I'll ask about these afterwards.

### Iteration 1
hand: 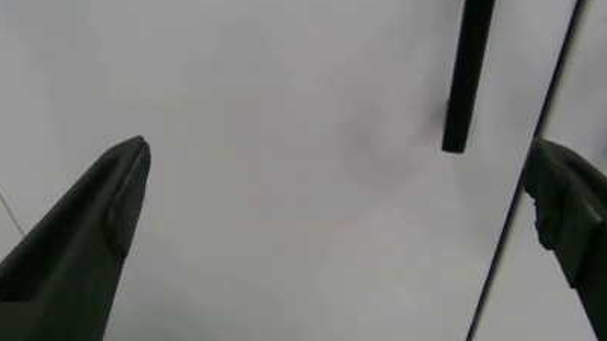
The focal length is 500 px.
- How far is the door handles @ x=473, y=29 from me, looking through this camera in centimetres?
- The distance from the camera to the door handles @ x=473, y=29 is 18.9 cm.
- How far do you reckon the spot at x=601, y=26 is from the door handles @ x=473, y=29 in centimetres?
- A string stretched from the spot at x=601, y=26 to the door handles @ x=473, y=29 would measure 5.0 cm.
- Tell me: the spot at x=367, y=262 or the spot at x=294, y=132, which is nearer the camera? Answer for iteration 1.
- From the camera's viewpoint, the closer of the spot at x=367, y=262 and the spot at x=294, y=132 is the spot at x=294, y=132.

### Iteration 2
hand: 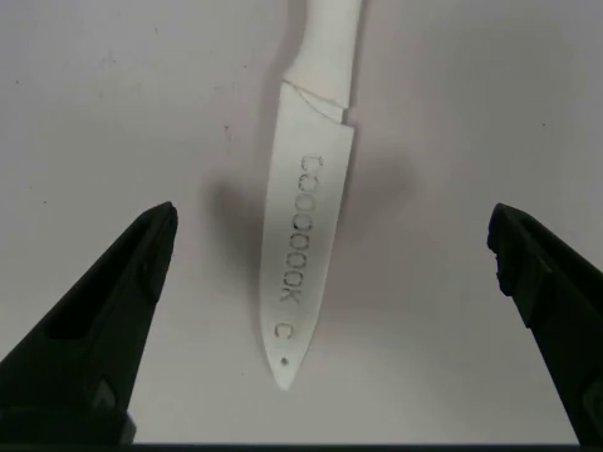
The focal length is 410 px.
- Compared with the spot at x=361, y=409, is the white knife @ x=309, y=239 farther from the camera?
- No
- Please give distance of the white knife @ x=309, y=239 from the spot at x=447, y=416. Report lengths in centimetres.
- A string stretched from the white knife @ x=309, y=239 to the spot at x=447, y=416 would measure 10.1 cm.
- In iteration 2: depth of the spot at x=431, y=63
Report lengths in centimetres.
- Along the camera's viewing axis, the spot at x=431, y=63 is 14.2 cm out.
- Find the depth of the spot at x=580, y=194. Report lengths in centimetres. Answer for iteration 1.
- The spot at x=580, y=194 is at a depth of 10.1 cm.
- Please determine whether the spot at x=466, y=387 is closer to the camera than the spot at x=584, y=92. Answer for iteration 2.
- No
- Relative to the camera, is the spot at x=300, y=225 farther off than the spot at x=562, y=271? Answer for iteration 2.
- Yes
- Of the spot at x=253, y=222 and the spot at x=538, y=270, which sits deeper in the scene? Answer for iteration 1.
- In terms of distance to the camera, between the spot at x=253, y=222 and the spot at x=538, y=270 the larger belongs to the spot at x=253, y=222.
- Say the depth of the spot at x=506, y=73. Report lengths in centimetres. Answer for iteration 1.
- The spot at x=506, y=73 sits 21.2 cm from the camera.
